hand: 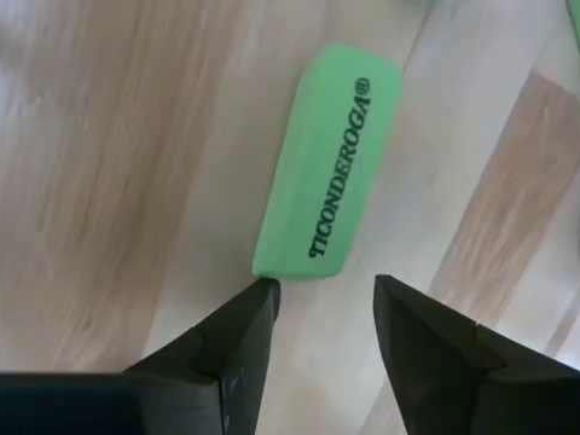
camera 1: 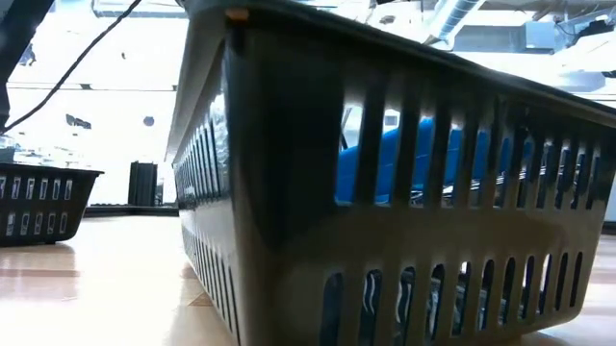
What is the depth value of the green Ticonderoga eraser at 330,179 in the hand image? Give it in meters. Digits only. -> 0.094
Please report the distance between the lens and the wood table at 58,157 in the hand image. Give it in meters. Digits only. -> 0.088
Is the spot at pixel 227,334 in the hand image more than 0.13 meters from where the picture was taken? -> no
